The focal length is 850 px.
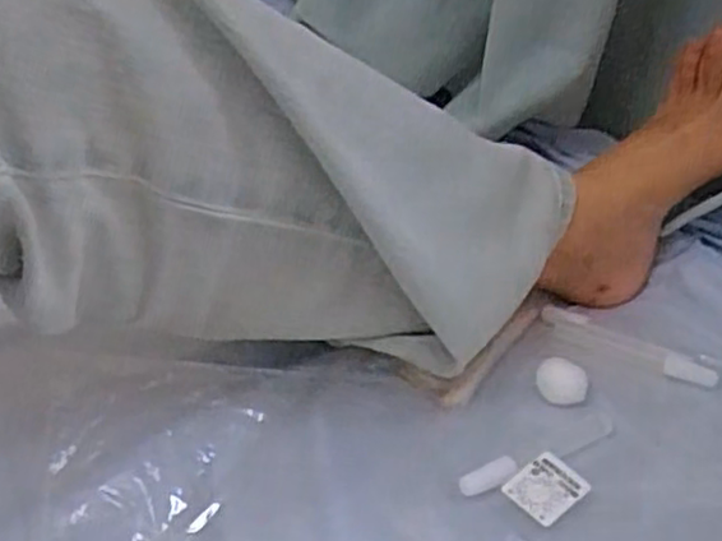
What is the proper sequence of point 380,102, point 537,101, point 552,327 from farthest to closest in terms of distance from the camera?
point 537,101 → point 552,327 → point 380,102

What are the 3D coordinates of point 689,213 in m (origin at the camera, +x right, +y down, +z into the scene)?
(0.221, -0.038, 0.572)

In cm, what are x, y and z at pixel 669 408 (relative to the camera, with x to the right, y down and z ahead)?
(17.9, 8.0, 49.3)

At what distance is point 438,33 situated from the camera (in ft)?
2.282

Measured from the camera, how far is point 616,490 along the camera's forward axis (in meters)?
0.443

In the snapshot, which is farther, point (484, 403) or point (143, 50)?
point (484, 403)

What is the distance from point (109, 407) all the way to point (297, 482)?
0.350 feet

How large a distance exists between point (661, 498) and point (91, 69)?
34.4 centimetres

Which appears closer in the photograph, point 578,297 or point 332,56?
point 332,56

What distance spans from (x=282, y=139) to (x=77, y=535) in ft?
0.658

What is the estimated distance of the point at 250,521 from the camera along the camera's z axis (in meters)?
0.409

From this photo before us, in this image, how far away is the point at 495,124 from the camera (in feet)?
2.164

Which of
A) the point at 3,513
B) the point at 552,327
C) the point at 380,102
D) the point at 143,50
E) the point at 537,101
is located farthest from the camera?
the point at 537,101

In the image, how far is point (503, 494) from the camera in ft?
1.392

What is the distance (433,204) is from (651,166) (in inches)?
7.26

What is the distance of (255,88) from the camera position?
0.370m

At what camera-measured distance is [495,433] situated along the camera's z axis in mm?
467

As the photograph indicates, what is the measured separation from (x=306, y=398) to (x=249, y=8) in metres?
0.213

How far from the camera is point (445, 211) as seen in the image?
462 mm

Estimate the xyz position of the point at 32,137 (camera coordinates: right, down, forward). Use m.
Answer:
(-0.118, -0.048, 0.308)

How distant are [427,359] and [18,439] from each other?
0.222 m

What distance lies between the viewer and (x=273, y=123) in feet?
1.244

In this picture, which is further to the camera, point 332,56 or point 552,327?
point 552,327
